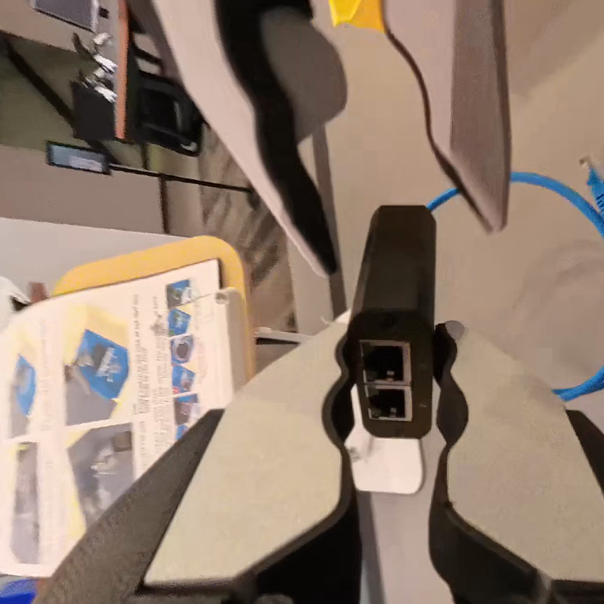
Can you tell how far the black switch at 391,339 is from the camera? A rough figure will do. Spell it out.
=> Eleven centimetres.
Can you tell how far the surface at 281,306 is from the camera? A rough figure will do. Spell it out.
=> Three hundred two centimetres.
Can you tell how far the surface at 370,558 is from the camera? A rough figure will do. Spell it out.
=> Fifty-two centimetres.
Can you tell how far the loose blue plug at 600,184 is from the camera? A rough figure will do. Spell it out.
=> Twenty-six centimetres.
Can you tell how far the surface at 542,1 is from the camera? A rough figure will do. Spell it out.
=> Thirty-two centimetres.
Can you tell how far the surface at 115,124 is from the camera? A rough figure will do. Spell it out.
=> Two hundred seventy-six centimetres.
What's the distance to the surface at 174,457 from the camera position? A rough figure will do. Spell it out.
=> Nine centimetres.
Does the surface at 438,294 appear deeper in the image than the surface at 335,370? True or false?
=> True.
